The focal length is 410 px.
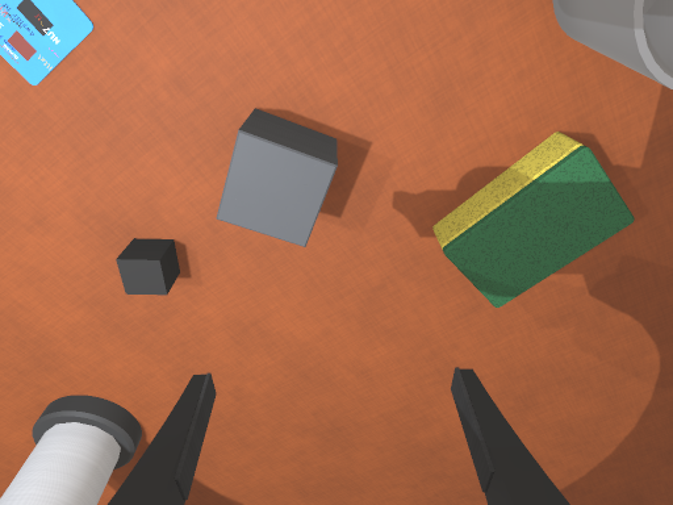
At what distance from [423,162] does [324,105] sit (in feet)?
0.236

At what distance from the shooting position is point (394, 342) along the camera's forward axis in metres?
0.340

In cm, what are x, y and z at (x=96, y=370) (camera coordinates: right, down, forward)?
(-20.7, 10.2, 35.3)

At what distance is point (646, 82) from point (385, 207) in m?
0.166

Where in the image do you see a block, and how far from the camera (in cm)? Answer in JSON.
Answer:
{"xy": [149, 266], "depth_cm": 26.6}

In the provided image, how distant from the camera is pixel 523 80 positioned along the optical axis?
236 millimetres

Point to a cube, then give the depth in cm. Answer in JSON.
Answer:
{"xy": [278, 178], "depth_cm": 21.1}

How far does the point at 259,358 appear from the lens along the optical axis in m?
0.348

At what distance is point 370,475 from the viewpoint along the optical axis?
0.438 metres

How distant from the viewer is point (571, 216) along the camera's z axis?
0.241 meters

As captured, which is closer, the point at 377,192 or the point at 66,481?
the point at 377,192

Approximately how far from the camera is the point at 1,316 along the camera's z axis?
322 millimetres

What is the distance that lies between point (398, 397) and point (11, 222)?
33.3cm

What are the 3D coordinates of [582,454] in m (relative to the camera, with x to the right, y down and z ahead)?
(0.255, 0.208, 0.422)

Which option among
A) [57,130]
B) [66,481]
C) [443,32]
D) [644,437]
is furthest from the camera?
[644,437]

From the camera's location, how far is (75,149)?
0.254 m

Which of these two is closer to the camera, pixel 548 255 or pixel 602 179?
pixel 602 179

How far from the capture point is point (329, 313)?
0.323m

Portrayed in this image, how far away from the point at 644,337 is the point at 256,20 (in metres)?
0.376

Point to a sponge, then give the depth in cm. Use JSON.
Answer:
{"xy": [533, 220], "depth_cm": 24.2}
